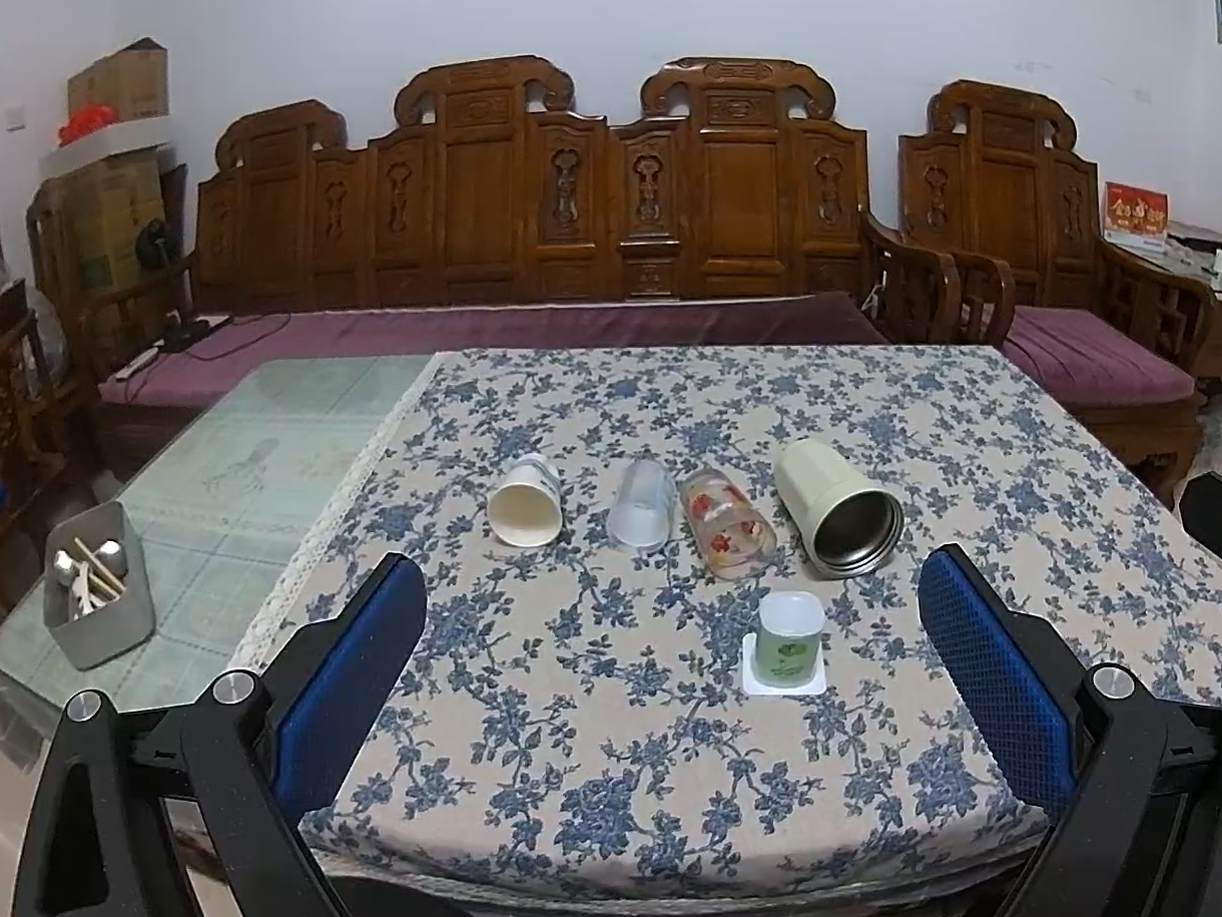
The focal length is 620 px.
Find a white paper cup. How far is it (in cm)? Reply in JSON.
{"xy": [527, 503], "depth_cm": 55.3}
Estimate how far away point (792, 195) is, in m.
1.58
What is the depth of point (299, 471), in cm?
66.9
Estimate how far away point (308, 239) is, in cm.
159.4
